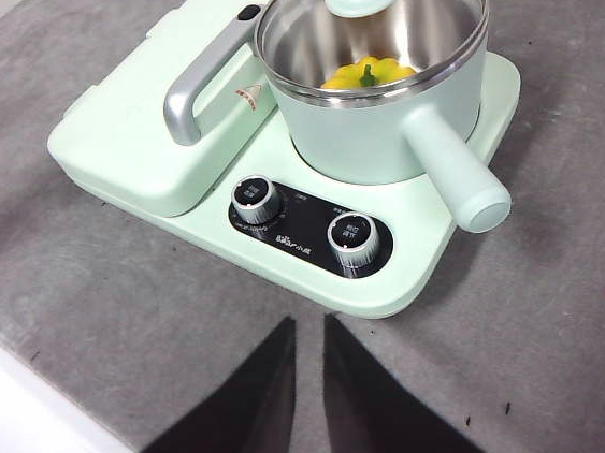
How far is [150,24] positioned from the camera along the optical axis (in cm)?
67.0

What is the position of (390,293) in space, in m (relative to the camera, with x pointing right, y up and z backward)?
(0.056, -0.043, -0.308)

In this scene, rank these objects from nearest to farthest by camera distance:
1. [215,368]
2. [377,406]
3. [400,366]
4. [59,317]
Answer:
[377,406] → [400,366] → [215,368] → [59,317]

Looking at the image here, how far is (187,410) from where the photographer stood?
0.357m

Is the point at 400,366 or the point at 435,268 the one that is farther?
the point at 435,268

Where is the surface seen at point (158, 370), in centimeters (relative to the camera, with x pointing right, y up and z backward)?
(-11.1, -11.2, -38.0)

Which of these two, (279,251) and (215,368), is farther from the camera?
(215,368)

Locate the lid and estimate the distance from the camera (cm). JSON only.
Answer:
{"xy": [369, 3], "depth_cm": 31.0}

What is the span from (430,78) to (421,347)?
181 mm

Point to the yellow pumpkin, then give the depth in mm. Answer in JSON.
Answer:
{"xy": [371, 72], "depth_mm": 341}

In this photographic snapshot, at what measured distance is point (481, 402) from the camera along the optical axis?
312mm

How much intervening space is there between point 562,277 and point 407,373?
12.9 cm

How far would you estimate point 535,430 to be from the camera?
11.66 inches

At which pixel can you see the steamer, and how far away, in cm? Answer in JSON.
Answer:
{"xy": [384, 121], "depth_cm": 30.1}

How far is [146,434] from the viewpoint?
1.163ft

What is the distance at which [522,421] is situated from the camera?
0.987 ft

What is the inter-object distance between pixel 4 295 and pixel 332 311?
0.315 m

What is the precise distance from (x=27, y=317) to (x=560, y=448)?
1.409 ft

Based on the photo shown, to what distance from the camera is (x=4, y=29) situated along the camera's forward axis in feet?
2.523

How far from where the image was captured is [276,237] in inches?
13.87
